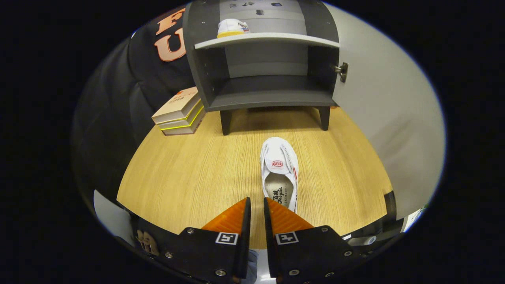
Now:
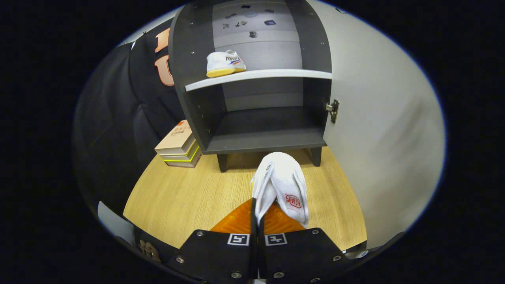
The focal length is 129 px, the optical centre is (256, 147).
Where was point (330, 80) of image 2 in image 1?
[337, 48]
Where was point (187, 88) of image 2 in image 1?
[196, 46]
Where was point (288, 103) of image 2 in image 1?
[293, 72]
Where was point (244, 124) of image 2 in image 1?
[249, 86]
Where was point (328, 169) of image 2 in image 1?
[336, 134]
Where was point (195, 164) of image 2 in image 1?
[195, 130]
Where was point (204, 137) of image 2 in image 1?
[208, 94]
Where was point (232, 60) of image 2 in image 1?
[242, 27]
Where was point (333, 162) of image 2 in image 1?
[341, 127]
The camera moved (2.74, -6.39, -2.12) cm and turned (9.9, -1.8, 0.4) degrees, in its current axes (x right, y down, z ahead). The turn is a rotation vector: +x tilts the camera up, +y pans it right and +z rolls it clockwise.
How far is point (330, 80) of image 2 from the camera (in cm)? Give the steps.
Match in image 1: (337, 48)
Lens distortion: too large to triangulate
Estimated depth ≈ 21.6 cm
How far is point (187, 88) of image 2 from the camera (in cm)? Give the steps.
Match in image 1: (196, 46)
Lens distortion: too large to triangulate
Estimated depth ≈ 22.5 cm
